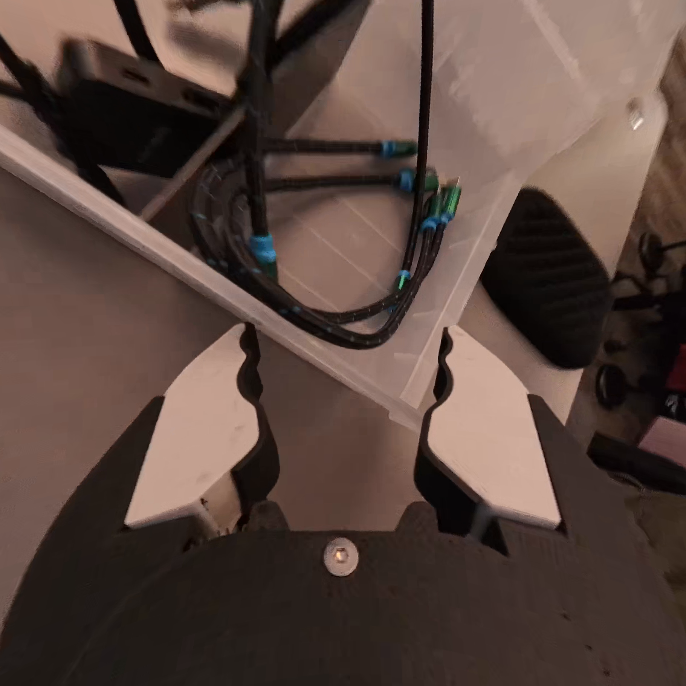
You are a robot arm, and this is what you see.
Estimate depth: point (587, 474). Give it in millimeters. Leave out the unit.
65
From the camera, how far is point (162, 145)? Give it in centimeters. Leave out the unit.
13.2
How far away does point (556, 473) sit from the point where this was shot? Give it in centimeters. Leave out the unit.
6.5
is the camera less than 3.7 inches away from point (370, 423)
nope
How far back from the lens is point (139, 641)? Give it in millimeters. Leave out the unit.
42
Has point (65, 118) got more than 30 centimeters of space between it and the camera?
nope
